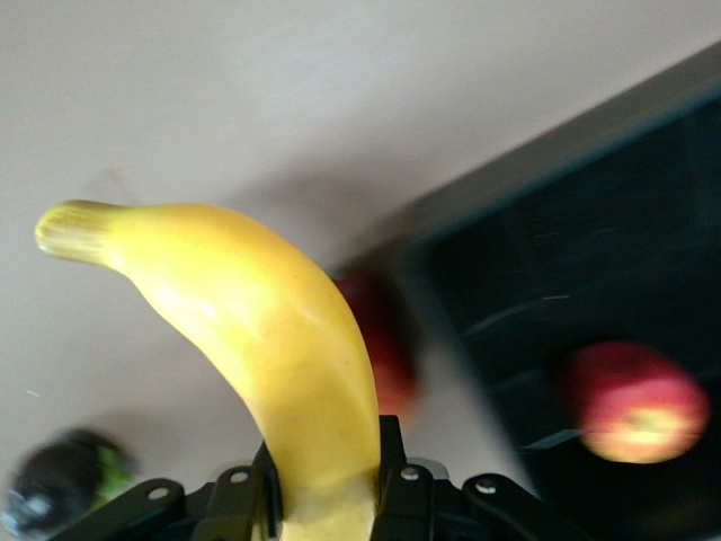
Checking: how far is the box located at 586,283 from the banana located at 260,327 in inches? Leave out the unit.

9.9

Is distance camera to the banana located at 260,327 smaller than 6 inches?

Yes.

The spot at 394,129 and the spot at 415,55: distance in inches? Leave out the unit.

1.6

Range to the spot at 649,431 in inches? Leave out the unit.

10.2

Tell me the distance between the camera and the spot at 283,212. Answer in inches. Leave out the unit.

10.5

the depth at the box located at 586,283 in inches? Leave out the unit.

11.4

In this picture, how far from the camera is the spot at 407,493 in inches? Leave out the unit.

4.2

